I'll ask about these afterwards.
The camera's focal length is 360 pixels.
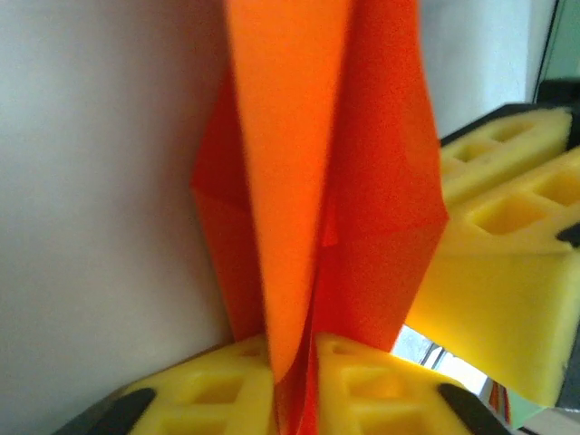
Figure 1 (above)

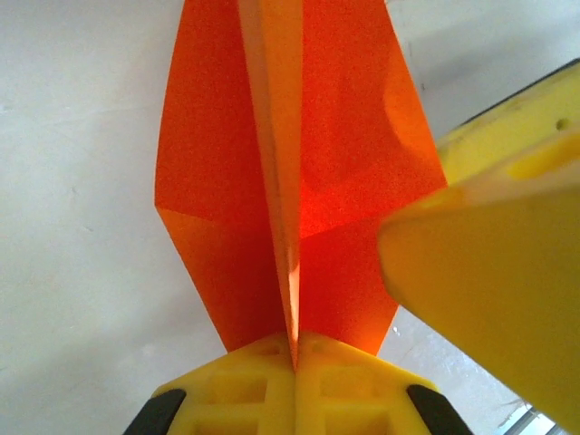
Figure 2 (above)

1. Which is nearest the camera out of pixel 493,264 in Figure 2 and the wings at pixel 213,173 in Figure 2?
pixel 493,264 in Figure 2
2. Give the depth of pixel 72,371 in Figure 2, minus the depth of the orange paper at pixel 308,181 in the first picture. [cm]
3.9 cm
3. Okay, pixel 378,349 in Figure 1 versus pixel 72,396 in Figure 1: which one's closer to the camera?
pixel 72,396 in Figure 1
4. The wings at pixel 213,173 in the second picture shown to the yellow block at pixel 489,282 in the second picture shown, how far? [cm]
about 6.3 cm
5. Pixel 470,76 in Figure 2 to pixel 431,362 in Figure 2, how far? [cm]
about 13.4 cm
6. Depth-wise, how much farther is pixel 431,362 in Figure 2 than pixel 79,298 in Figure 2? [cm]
about 6.8 cm
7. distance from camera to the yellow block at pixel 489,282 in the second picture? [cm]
about 4.9 cm
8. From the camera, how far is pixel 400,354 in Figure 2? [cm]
about 16.2 cm
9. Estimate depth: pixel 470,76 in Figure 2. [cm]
about 15.7 cm
